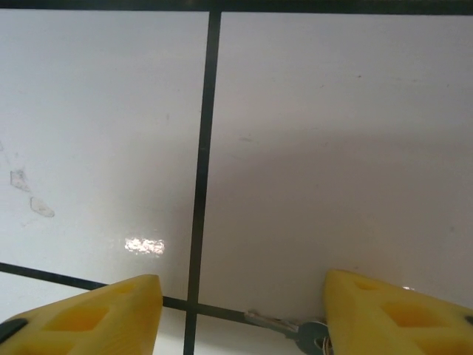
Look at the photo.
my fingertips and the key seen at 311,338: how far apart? 2.8 cm
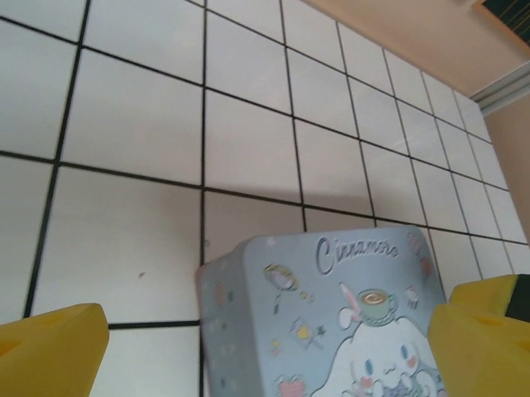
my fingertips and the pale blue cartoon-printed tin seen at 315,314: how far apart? 9.6 cm
